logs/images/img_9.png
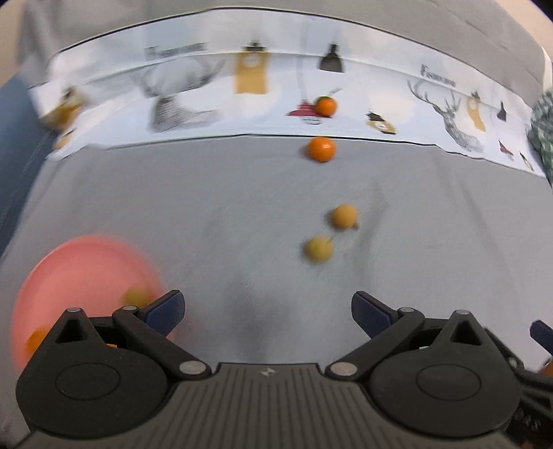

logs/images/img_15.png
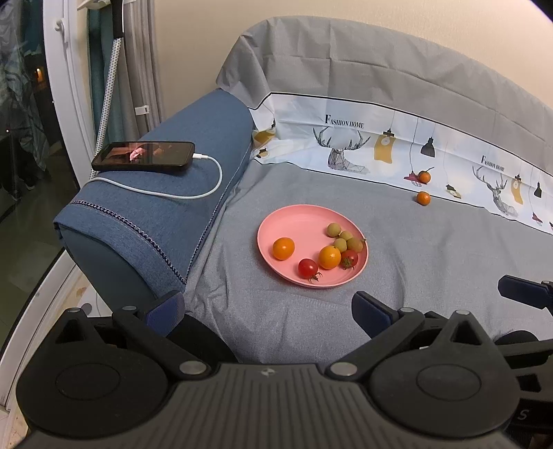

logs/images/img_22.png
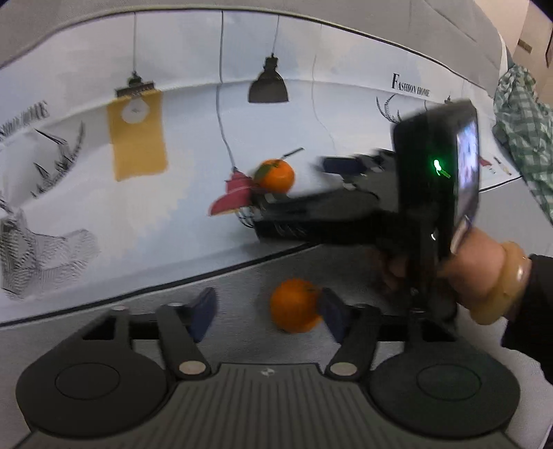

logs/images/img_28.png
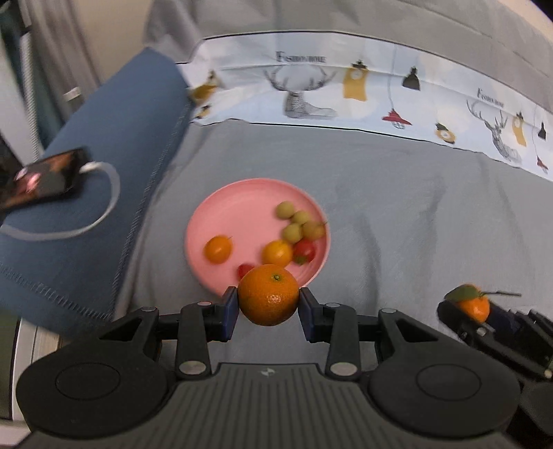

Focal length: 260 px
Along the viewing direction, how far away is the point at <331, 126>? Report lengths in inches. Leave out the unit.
20.2

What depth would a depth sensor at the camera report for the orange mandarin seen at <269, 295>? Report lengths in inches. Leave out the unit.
5.0

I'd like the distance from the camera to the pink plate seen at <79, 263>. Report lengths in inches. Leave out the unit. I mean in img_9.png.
8.7

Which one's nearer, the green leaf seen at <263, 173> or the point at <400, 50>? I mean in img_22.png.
green leaf seen at <263, 173>

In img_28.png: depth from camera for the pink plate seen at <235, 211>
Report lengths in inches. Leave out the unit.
15.4

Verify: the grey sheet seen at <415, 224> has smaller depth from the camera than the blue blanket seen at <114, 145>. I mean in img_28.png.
No.

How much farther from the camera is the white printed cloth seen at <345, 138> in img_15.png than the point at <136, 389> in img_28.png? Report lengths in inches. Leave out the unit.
26.8

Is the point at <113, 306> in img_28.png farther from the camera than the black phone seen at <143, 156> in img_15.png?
No.

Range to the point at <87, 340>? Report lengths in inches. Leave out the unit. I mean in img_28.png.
2.4

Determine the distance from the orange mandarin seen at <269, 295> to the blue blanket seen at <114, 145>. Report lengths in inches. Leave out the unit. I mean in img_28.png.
13.0

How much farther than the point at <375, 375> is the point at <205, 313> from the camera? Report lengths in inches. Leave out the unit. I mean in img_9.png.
6.7

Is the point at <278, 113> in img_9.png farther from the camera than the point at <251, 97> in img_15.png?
No.

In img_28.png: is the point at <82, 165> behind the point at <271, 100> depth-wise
No.

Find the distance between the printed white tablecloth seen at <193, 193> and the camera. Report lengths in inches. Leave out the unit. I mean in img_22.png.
9.5

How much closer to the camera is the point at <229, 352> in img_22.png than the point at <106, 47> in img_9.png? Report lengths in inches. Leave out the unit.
6.1

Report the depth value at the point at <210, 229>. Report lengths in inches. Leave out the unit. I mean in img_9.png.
11.0

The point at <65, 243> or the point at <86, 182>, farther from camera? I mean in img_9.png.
point at <86, 182>

